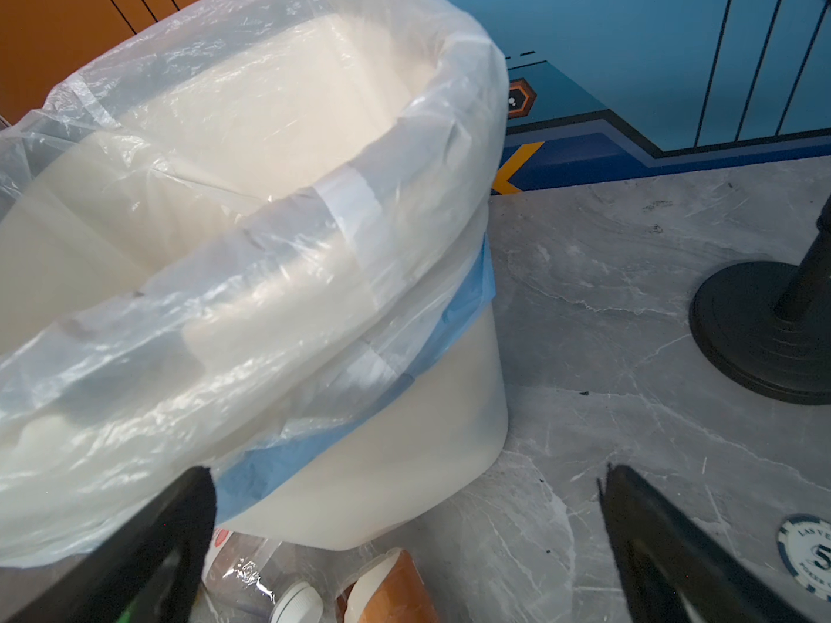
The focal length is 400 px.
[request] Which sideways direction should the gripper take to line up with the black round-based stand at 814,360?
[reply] right
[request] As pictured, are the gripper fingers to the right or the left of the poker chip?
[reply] left
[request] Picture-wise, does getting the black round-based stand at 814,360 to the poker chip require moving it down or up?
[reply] down
